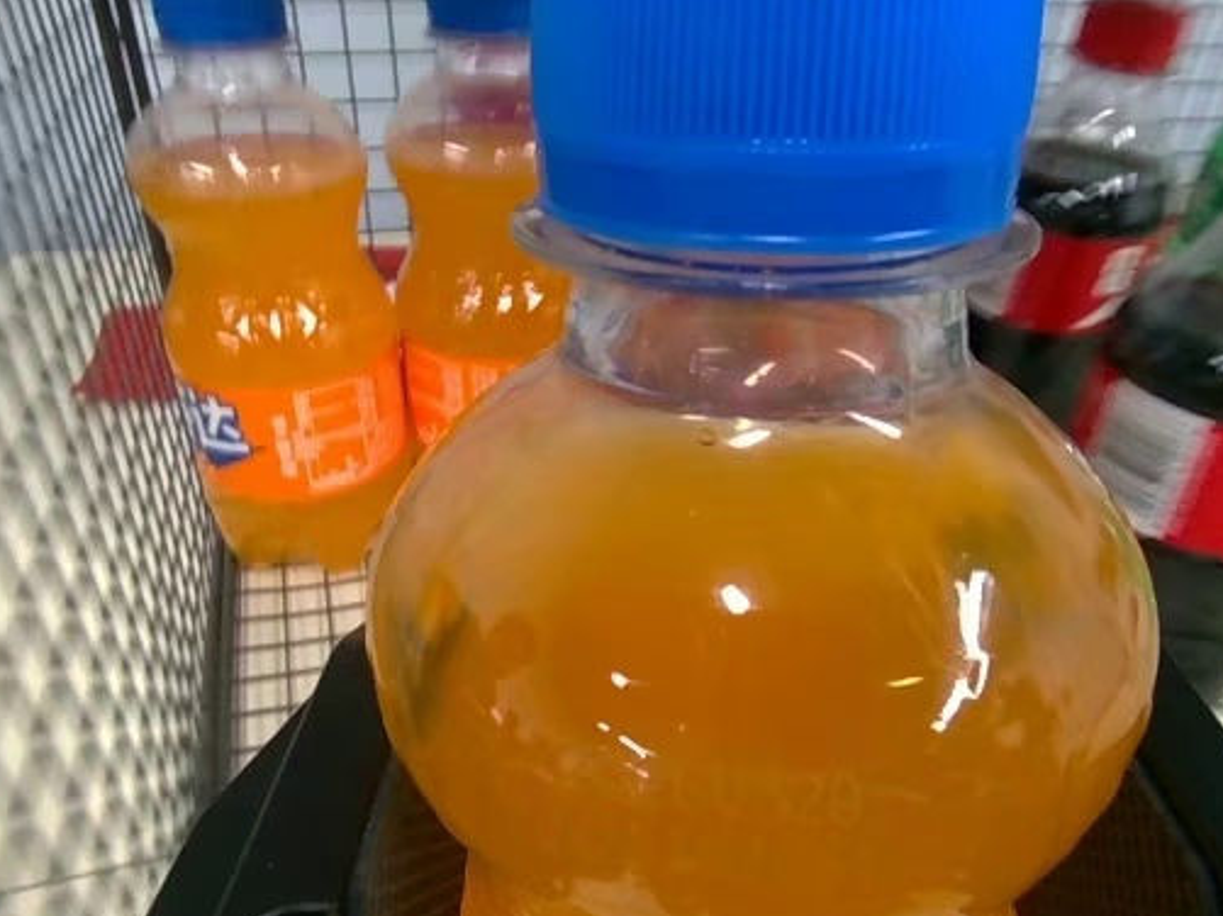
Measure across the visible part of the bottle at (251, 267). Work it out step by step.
True span ≈ 5.4 cm
Opposite edges: (170, 285), (358, 244)
Span in pixels = √((358 − 170)² + (285 − 244)²) = 192 px
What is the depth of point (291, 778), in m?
0.067
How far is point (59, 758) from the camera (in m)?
0.237
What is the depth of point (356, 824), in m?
0.062
